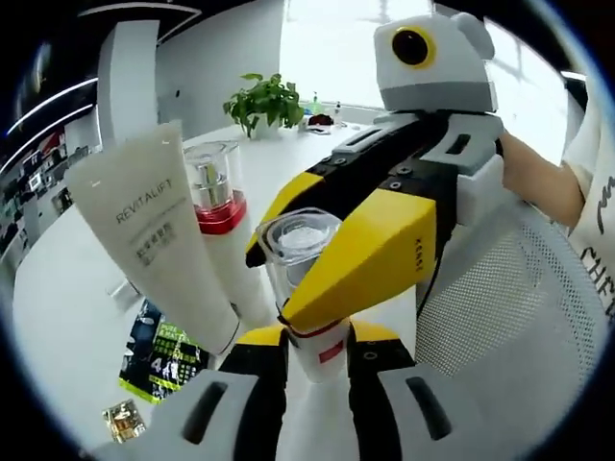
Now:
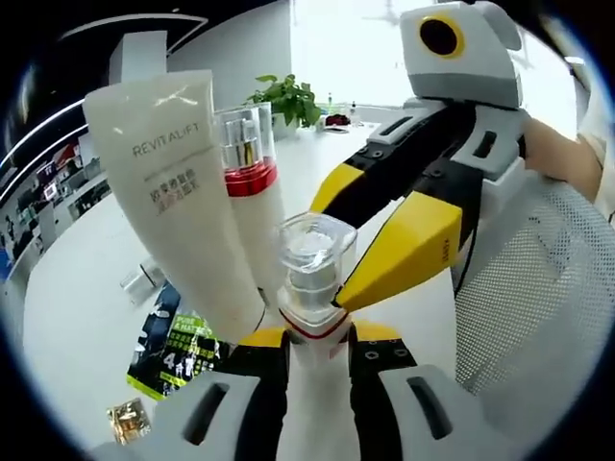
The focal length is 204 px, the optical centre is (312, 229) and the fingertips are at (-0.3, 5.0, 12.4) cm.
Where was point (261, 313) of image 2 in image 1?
[236, 325]
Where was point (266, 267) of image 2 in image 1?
[238, 286]
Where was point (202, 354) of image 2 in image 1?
[185, 359]
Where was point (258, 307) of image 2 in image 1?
[231, 321]
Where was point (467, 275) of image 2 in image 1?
[432, 293]
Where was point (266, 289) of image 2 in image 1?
[239, 304]
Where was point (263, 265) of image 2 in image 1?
[236, 285]
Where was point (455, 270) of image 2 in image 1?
[421, 286]
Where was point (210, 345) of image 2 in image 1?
[192, 351]
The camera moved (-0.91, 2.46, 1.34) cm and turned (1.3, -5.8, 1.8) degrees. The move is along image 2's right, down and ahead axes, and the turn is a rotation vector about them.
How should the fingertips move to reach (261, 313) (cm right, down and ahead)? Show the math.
Same point in image 1: (236, 325)
Lens distortion: too large to triangulate
Estimated depth ~ 13.5 cm
Right of the camera ~ -3.6 cm
Down from the camera ~ 6.1 cm
Offset = (right, down, depth) - fingertips = (-3.6, 6.1, 13.5) - (-0.3, 5.0, 12.4) = (-3.3, 1.1, 1.1) cm
Is that point where the fingertips would close? maybe
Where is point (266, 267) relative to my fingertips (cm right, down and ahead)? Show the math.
Same point in image 1: (238, 286)
Lens distortion: too large to triangulate
Estimated depth ~ 13.5 cm
Right of the camera = (x - centre x) * depth / focal length = (266 - 312) * 13.5 / 204 = -3.0 cm
Down from the camera = (y - centre y) * depth / focal length = (267 - 229) * 13.5 / 204 = 2.5 cm
Offset = (right, down, depth) - fingertips = (-3.0, 2.5, 13.5) - (-0.3, 5.0, 12.4) = (-2.7, -2.5, 1.1) cm
Is that point where the fingertips would close? no
